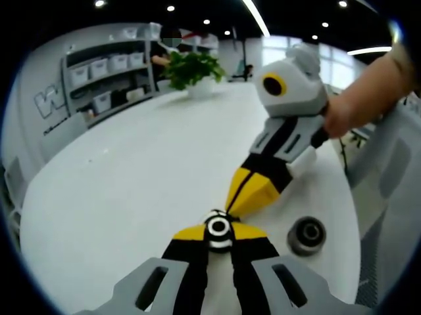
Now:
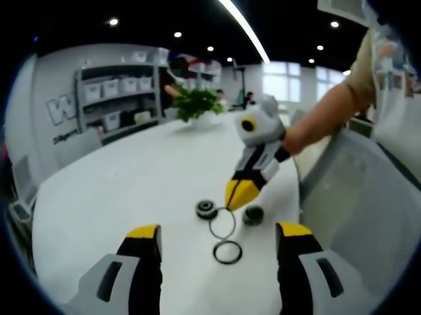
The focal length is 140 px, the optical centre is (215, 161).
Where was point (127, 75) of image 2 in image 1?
[117, 53]
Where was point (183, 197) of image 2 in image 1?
[173, 202]
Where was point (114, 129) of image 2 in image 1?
[105, 111]
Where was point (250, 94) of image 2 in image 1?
[250, 66]
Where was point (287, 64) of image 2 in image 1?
[289, 39]
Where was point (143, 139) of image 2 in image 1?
[131, 115]
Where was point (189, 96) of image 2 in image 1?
[184, 60]
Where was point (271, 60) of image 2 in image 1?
[271, 34]
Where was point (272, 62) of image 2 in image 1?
[272, 36]
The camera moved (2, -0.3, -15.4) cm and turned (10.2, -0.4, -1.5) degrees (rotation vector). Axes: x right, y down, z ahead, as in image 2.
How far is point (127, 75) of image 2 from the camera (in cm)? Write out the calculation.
In image 1: (117, 53)
Lens distortion: too large to triangulate
Estimated depth ≈ 188.9 cm
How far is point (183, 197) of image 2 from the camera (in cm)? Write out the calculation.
In image 1: (173, 202)
Lens distortion: small
Without the rotation = (173, 202) rotated by (-10.2, 0.4, 1.5) degrees = (170, 230)
Parallax in y = 230 - 197 = 33 px
Pixels from centre = 230 - 161 = 69 px
Depth = (focal length · move down - pixels from centre · move ahead) / parallax = (140 · (-0.3) - 69 · (-15.4)) / 33 = (-42 - (-1062.6)) / 33 = 1020.6 / 33 = 30.9 cm
